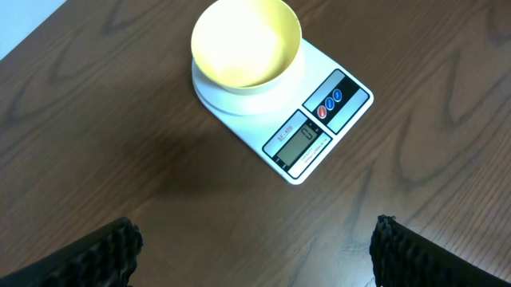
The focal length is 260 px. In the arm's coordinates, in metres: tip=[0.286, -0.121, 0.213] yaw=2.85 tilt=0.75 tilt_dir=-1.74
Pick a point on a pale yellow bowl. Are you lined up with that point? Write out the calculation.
Pale yellow bowl: at (247, 30)
Going straight down, the gripper lands at: (276, 225)
Gap right in the picture ≈ -0.030 m
Gap up in the picture ≈ 0.233 m
Picture right, in the arm's axes = (cos(yaw), sin(yaw)) = (cos(2.85), sin(2.85)) = (-0.958, 0.287)
Picture up, in the arm's axes = (-sin(yaw), cos(yaw)) = (-0.287, -0.958)
Move = gap right × picture right + gap up × picture up = -0.030 × (-0.958, 0.287) + 0.233 × (-0.287, -0.958) = (-0.038, -0.232) m
Target = tip + move = (0.286, -0.121) + (-0.038, -0.232) = (0.248, -0.353) m
Length of the move = √((-0.038)² + (-0.232)²) = 0.235 m
Lined up (within 0.02 m)? 0.235 ≥ 0.02, so no
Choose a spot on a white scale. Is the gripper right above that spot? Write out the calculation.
White scale: at (291, 120)
Going straight down, the gripper lands at: (276, 225)
Gap right in the picture ≈ 0.021 m
Gap up in the picture ≈ 0.121 m
Picture right, in the arm's axes = (cos(yaw), sin(yaw)) = (cos(2.85), sin(2.85)) = (-0.958, 0.287)
Picture up, in the arm's axes = (-sin(yaw), cos(yaw)) = (-0.287, -0.958)
Move = gap right × picture right + gap up × picture up = 0.021 × (-0.958, 0.287) + 0.121 × (-0.287, -0.958) = (-0.055, -0.110) m
Target = tip + move = (0.286, -0.121) + (-0.055, -0.110) = (0.231, -0.231) m
Length of the move = √((-0.055)² + (-0.110)²) = 0.123 m
Lined up (within 0.02 m)? 0.123 ≥ 0.02, so no
